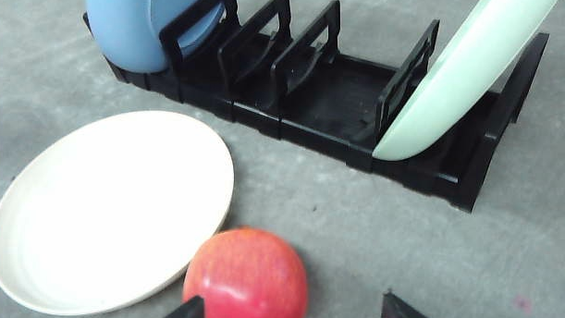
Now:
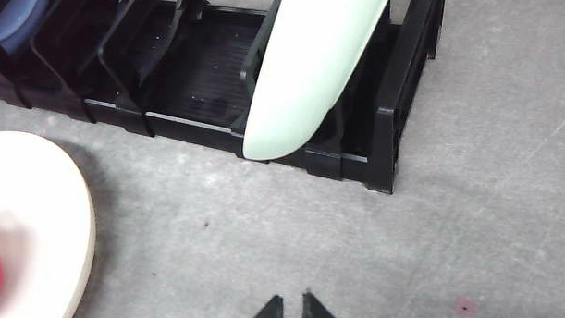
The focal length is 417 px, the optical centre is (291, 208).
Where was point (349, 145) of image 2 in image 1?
[445, 166]
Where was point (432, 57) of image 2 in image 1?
[514, 121]
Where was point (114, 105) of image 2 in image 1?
[257, 111]
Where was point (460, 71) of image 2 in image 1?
[536, 135]
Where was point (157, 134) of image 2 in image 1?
[283, 138]
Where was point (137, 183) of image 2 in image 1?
[262, 170]
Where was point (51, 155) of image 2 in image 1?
[205, 135]
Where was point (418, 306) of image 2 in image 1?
[484, 296]
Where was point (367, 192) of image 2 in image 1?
[450, 208]
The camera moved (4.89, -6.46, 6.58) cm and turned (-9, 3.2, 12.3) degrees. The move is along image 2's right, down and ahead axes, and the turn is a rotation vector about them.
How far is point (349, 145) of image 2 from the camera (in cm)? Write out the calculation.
In image 1: (445, 166)
Lens distortion: small
Corrected for the turn = (445, 166) rotated by (9, -3.2, -12.3) degrees = (404, 70)
Disparity in y = 70 - 145 = -75 px
Pixels from centre = 70 - 208 = -138 px
Depth = (focal length * move down - pixels from centre * move ahead) / disparity = (417 * (-6.46) - (-138) * 6.58) / (-75) = (-2693.82 - (-908.04)) / (-75) = -1785.78 / (-75) = 23.8 cm
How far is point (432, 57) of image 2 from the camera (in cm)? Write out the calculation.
In image 1: (514, 121)
Lens distortion: small
Corrected for the turn = (514, 121) rotated by (9, -3.2, -12.3) degrees = (465, 8)
Disparity in y = 8 - 57 = -49 px
Pixels from centre = 8 - 208 = -200 px
Depth = (focal length * move down - pixels from centre * move ahead) / disparity = (417 * (-6.46) - (-200) * 6.58) / (-49) = (-2693.82 - (-1316)) / (-49) = -1377.82 / (-49) = 28.1 cm
